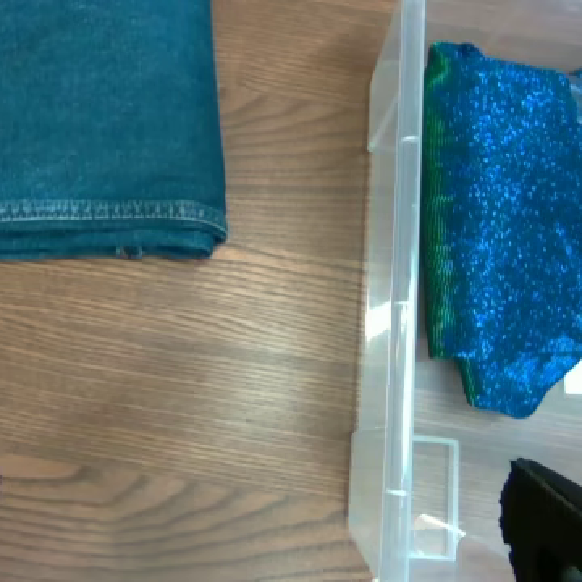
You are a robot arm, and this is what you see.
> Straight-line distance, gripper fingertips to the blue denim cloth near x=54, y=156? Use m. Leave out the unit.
0.275
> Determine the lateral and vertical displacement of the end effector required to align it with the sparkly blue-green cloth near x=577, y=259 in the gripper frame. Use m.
0.212 right, 0.056 down
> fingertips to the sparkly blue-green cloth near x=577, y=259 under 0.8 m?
yep
